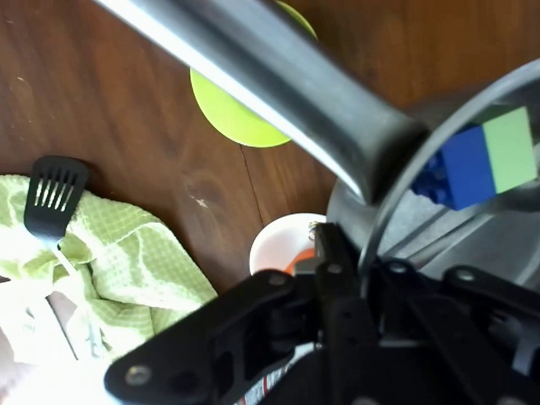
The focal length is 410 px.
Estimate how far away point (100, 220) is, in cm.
50.1
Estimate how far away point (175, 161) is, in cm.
46.2
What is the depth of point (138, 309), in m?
0.551
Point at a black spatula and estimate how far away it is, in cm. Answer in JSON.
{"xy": [54, 197], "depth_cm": 50.0}
